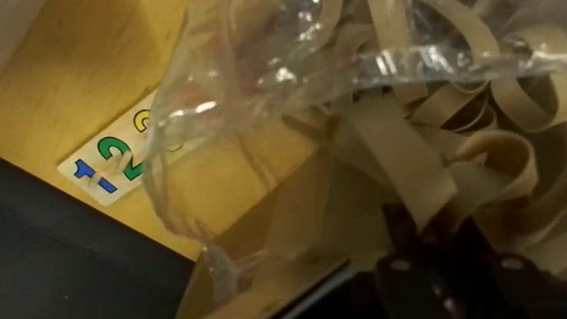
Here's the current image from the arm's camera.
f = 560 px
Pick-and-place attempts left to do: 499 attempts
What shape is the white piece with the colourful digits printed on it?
A rectangular strip
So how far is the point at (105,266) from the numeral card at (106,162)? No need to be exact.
11 centimeters
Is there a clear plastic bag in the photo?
Yes, there is
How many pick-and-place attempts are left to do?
499 attempts
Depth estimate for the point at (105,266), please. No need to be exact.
51 centimeters
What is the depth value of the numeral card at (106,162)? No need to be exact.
47 centimeters
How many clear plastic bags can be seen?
There is one clear plastic bag.
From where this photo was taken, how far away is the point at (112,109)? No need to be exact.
44 centimeters
